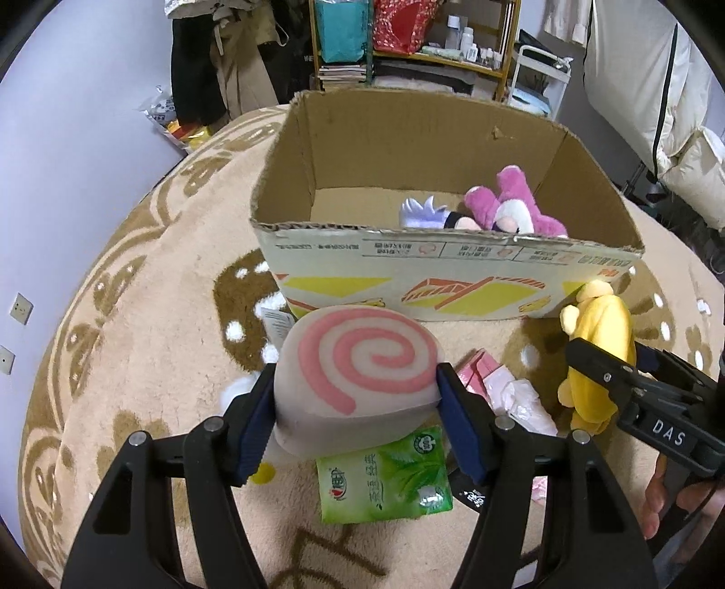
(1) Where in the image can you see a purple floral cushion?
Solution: no purple floral cushion visible
(2) Point to an open cardboard box.
Solution: 453,290
(3) The carpet near 136,363 and the spot at pixel 477,291: distance?
Solution: 27 cm
(4) Locate a swirl cushion and estimate the distance from the camera (centimetres).
Solution: 358,358, 10 cm
